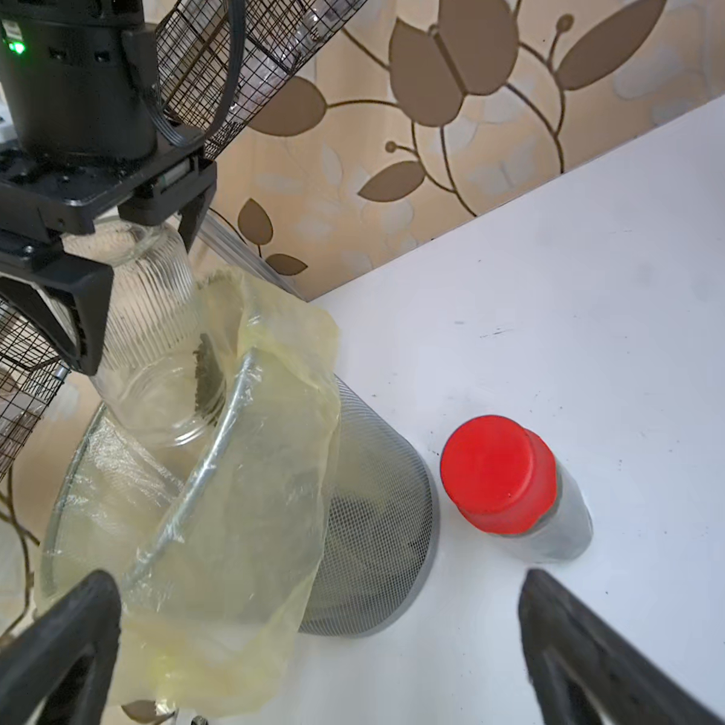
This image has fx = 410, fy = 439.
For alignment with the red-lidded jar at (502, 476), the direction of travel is right.
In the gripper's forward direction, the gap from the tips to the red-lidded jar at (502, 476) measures 135 millimeters.
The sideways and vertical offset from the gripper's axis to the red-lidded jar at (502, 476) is 116 millimeters right and 87 millimeters down.
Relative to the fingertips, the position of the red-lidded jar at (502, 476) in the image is higher.
